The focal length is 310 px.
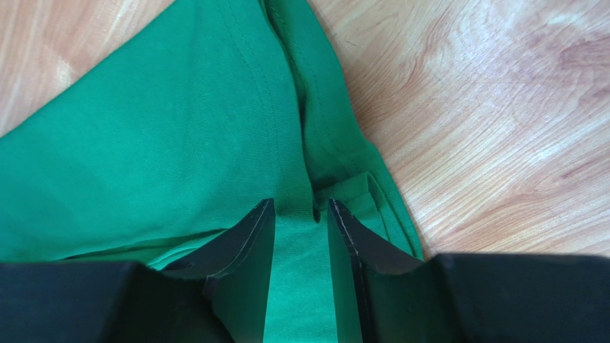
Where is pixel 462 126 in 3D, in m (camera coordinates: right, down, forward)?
(0.072, -0.020, 0.136)

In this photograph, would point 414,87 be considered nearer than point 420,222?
Yes

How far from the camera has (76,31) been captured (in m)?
0.176

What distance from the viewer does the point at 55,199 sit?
0.231 meters

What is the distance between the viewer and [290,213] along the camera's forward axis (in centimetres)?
16.8

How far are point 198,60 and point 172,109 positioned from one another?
0.036m

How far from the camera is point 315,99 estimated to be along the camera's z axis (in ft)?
0.475

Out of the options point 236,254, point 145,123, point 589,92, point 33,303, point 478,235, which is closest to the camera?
point 33,303

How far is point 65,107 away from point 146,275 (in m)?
0.214

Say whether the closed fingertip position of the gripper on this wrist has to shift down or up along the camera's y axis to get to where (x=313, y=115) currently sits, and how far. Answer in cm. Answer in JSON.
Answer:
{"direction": "up", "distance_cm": 4.4}

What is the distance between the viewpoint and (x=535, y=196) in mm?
138

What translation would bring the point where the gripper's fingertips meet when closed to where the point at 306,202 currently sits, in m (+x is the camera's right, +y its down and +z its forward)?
(0.003, 0.000, 0.012)

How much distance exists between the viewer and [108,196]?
0.711 ft

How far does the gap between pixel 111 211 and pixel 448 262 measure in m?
0.243

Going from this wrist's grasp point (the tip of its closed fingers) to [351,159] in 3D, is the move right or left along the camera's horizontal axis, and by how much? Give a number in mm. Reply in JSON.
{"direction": "right", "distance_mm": 26}

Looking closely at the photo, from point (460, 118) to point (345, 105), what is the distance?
0.051 meters

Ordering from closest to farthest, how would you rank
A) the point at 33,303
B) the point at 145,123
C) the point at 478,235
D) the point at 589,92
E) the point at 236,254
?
the point at 33,303 → the point at 236,254 → the point at 589,92 → the point at 478,235 → the point at 145,123

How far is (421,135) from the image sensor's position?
0.468ft

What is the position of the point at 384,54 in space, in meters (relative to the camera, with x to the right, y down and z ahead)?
(0.036, -0.050, 0.133)

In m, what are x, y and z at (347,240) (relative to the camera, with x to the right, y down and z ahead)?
(0.014, 0.021, 0.091)

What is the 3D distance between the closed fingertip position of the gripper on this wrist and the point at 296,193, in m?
0.015

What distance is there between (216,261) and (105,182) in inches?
7.09

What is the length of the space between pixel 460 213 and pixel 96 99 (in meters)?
0.216

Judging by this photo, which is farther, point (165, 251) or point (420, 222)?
point (165, 251)

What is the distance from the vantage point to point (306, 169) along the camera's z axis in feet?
0.514

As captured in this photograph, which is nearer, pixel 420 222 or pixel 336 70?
pixel 336 70

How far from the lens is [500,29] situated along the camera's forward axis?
117mm
